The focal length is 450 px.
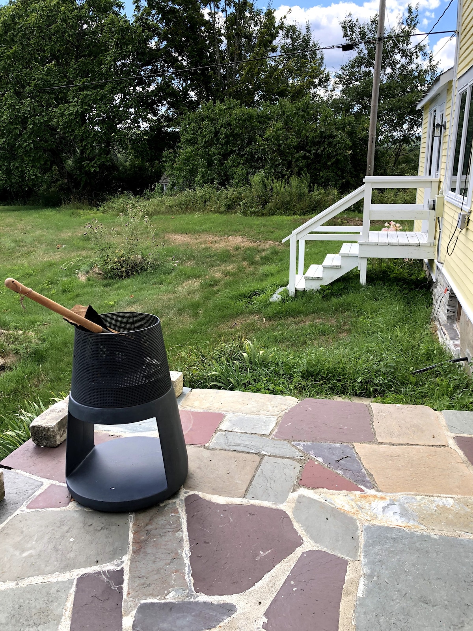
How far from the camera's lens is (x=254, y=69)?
20.9 m

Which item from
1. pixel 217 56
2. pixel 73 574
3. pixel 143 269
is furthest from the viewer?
pixel 217 56

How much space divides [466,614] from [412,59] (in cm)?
2831

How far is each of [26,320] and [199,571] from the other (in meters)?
5.34

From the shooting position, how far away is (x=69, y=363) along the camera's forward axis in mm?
4953

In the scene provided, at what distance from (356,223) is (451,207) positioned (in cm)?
679

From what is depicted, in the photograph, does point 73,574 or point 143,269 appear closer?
point 73,574

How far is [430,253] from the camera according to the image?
6.48m

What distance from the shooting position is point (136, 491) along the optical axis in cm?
216

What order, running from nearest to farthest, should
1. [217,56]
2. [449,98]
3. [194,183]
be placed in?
[449,98], [194,183], [217,56]

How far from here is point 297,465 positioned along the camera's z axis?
247 cm

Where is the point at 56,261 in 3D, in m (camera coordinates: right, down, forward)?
(-3.81, -1.15, 9.56)

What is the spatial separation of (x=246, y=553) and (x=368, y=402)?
1.99 meters

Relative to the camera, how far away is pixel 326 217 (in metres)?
6.91

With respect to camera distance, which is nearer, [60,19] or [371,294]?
[371,294]

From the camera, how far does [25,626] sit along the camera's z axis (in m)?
1.57

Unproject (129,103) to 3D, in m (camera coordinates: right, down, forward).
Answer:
(-4.65, -9.19, 19.59)

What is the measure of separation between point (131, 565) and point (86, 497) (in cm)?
43

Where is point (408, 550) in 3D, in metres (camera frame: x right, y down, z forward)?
(0.70, 0.96, 1.85)

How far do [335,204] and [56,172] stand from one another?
2010 centimetres

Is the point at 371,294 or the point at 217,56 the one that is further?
the point at 217,56

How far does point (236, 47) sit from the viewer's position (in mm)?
21656

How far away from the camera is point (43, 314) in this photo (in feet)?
21.5
